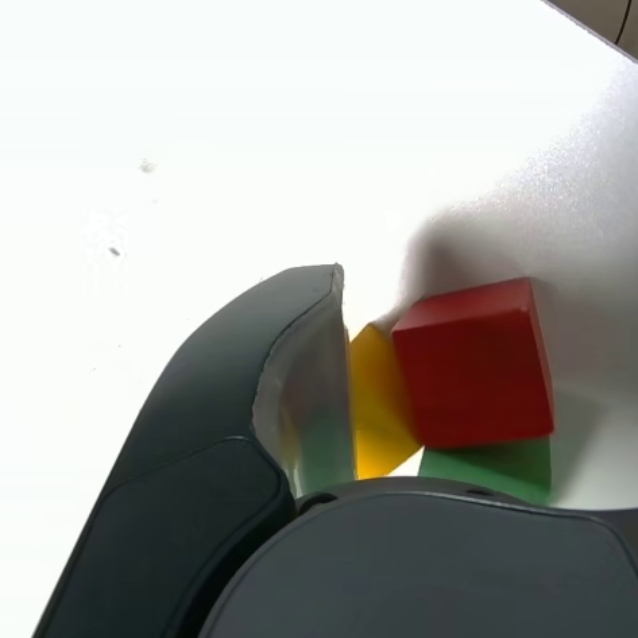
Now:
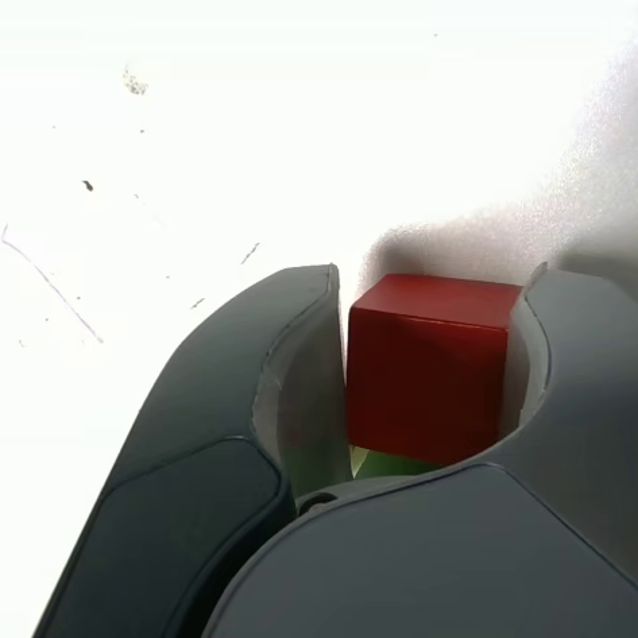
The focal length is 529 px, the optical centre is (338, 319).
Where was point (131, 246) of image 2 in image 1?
[156, 297]
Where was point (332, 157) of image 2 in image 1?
[310, 199]
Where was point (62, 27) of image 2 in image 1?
[82, 129]
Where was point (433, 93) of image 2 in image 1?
[382, 137]
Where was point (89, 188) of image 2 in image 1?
[116, 254]
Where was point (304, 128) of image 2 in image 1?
[284, 180]
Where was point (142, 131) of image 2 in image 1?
[154, 201]
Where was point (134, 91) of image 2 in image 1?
[145, 170]
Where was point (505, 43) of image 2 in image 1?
[430, 90]
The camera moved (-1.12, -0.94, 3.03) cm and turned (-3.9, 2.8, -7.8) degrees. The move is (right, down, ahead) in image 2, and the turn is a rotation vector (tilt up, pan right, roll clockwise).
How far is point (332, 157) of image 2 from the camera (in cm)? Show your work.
Match in image 1: (310, 199)
Lens distortion: small
Corrected for the turn = (310, 199) rotated by (3.9, -2.8, 7.8) degrees = (303, 156)
Shift in x = 303 - 332 = -29 px
Pixels from centre = 303 - 338 = -35 px
Depth = (focal length * move right - pixels from centre * move ahead) / shift = (529 * (-1.12) - (-35) * 3.03) / (-29) = (-592.48 - (-106.05)) / (-29) = -486.43 / (-29) = 16.8 cm
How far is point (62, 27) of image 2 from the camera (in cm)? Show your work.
Match in image 1: (82, 129)
Lens distortion: small
Corrected for the turn = (82, 129) rotated by (3.9, -2.8, 7.8) degrees = (74, 45)
Shift in y = 45 - 27 = 18 px
Pixels from centre = 45 - 319 = -274 px
Depth = (focal length * move down - pixels from centre * move ahead) / shift = (529 * (-0.94) - (-274) * 3.03) / 18 = (-497.26 - (-830.22)) / 18 = 332.96 / 18 = 18.5 cm
